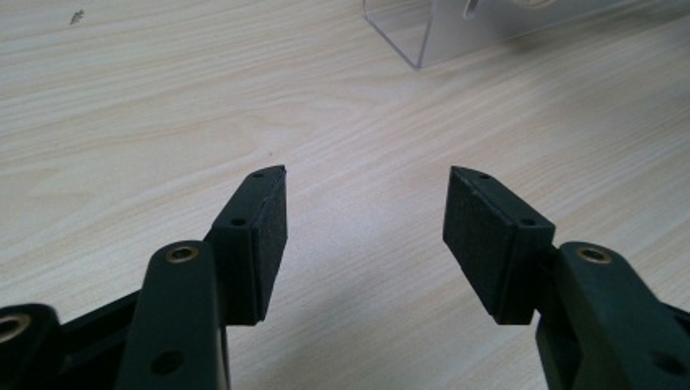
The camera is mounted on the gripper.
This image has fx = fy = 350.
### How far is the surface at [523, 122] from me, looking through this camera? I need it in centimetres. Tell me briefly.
Roughly 19.5 centimetres from the viewpoint.

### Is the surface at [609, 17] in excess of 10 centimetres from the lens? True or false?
True.

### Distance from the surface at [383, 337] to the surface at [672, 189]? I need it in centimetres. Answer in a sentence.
They're about 16.7 centimetres apart.

